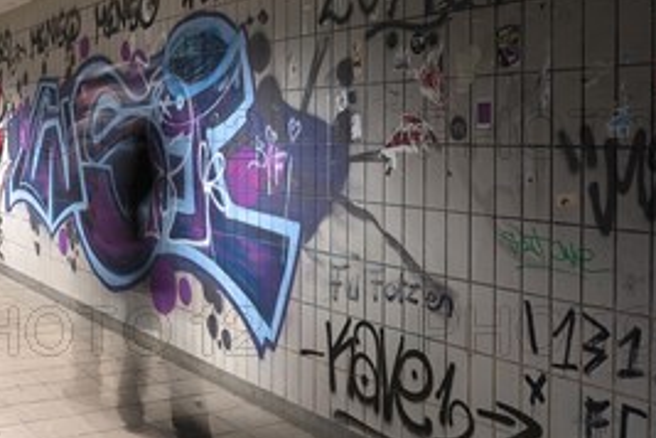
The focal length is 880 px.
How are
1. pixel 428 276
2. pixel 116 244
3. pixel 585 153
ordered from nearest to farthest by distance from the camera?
1. pixel 585 153
2. pixel 428 276
3. pixel 116 244

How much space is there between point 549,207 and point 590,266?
0.95 ft

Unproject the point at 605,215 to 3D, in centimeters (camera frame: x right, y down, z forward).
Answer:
(101, -2, 354)

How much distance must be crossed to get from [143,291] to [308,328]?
224 centimetres

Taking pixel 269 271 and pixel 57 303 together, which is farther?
pixel 57 303

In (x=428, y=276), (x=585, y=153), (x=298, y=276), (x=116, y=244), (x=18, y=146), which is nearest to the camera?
(x=585, y=153)

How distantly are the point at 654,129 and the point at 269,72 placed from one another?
251cm

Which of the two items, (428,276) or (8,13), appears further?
(8,13)

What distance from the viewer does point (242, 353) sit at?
224 inches

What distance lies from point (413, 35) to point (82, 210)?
14.8 feet

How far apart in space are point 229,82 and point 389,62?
153 cm

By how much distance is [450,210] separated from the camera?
13.7ft

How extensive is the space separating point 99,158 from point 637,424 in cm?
523

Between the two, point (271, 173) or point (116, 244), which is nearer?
point (271, 173)

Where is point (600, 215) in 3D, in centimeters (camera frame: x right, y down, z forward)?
(100, -2, 355)

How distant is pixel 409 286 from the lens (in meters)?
4.42

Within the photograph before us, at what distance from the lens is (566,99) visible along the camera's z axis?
12.0 ft

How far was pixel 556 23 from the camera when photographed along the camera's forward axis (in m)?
3.67

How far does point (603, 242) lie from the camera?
3.55m

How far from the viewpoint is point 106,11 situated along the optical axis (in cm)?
724

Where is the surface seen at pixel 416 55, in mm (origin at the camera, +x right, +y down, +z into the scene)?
(403, -778, 4296)

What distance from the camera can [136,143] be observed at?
22.3ft

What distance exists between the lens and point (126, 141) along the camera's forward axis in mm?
6967
